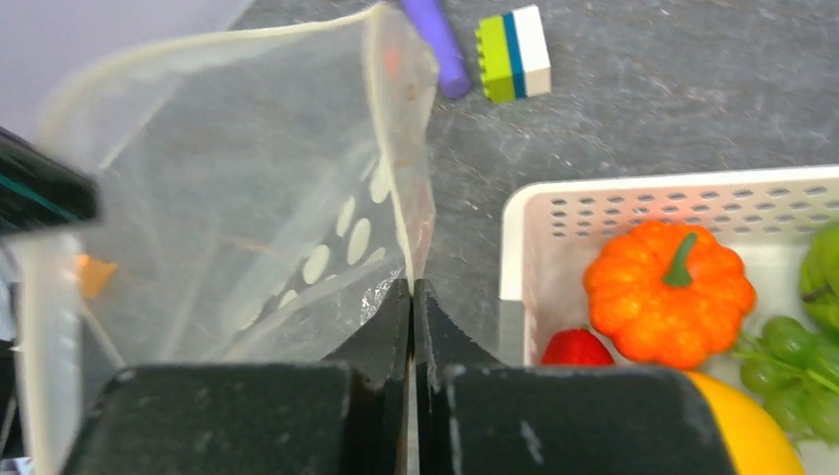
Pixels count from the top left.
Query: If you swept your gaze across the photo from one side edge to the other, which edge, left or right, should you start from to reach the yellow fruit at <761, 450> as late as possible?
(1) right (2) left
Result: (2) left
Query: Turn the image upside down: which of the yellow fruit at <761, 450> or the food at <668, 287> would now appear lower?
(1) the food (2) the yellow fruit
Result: (1) the food
